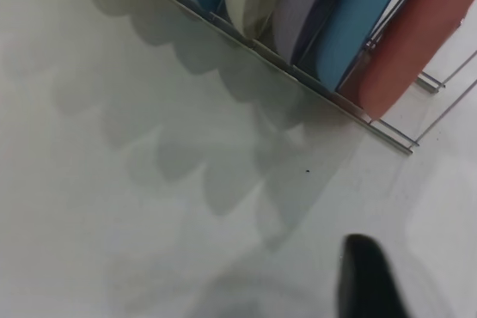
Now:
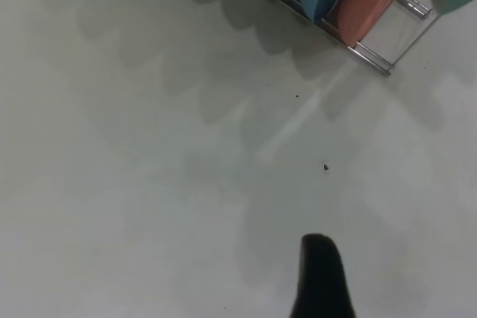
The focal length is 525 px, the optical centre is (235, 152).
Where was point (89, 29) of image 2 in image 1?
[65, 100]
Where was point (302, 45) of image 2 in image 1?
[313, 119]
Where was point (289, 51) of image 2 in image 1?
[300, 126]
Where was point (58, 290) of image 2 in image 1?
out of view
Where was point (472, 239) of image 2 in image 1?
out of view
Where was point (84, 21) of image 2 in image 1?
[58, 91]
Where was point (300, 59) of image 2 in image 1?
[313, 135]
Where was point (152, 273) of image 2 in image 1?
out of view
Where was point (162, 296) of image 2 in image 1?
out of view
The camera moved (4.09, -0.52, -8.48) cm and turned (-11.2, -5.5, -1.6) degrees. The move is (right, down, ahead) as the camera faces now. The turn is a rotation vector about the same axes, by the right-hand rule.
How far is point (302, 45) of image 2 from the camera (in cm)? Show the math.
Match in image 1: (313, 119)
Lens distortion: small
Without the rotation = (313, 119) rotated by (11.2, 5.5, 1.6) degrees = (371, 15)
Parallax in x = 371 − 302 = 69 px
Pixels from centre = 371 − 235 = 136 px
Depth = (focal length × move right − pixels from centre × move ahead) ÷ parallax = (525 × 4.09 − 136 × (-8.48)) ÷ 69 = (2147.25 − (-1153.28)) ÷ 69 = 3300.53 ÷ 69 = 47.8 cm
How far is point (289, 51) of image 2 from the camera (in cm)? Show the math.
Match in image 1: (300, 126)
Lens distortion: small
Without the rotation = (300, 126) rotated by (11.2, 5.5, 1.6) degrees = (357, 22)
Parallax in x = 357 − 289 = 68 px
Pixels from centre = 357 − 235 = 122 px
Depth = (focal length × move right − pixels from centre × move ahead) ÷ parallax = (525 × 4.09 − 122 × (-8.48)) ÷ 68 = (2147.25 − (-1034.56)) ÷ 68 = 3181.81 ÷ 68 = 46.8 cm
